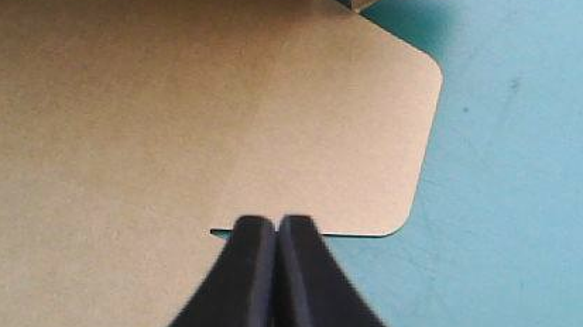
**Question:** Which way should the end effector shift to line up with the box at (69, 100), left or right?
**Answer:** From what I can see, left.

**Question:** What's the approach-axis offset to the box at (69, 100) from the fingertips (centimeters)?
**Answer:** About 27.7 centimeters.

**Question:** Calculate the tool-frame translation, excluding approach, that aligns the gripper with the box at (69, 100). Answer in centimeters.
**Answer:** Move the gripper 11.8 centimeters to the left and 8.3 centimeters down.

